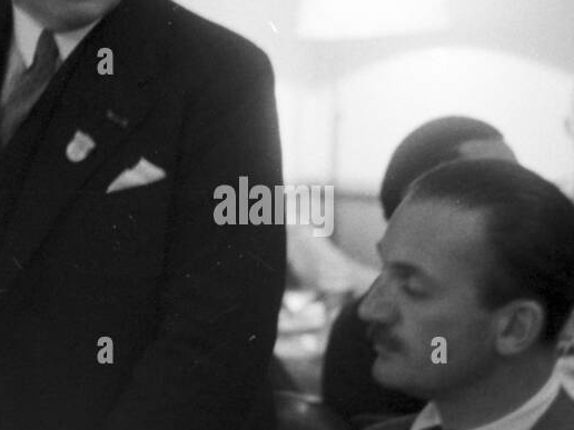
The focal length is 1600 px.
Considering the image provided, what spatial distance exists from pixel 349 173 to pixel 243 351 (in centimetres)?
28

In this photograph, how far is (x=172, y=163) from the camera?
2070mm

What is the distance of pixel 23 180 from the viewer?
2077mm

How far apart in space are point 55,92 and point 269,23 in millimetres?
299

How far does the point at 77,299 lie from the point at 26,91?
28 cm

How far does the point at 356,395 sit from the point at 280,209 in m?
0.27

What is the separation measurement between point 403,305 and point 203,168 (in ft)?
1.25

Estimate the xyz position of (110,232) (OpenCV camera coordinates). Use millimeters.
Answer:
(-227, 23, 2067)

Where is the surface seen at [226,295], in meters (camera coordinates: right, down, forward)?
(-0.08, 0.10, 2.10)

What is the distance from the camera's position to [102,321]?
6.81 ft

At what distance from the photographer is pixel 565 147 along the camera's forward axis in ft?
7.13

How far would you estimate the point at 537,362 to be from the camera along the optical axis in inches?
71.7

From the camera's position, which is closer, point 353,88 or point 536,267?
point 536,267

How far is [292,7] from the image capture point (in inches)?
84.3

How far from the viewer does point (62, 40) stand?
6.90ft

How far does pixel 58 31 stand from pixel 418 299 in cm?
62

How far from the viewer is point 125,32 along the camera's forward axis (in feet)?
6.88

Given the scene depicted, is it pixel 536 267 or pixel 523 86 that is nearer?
pixel 536 267

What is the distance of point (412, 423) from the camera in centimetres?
189

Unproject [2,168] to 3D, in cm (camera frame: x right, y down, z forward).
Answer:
(-37, -6, 209)
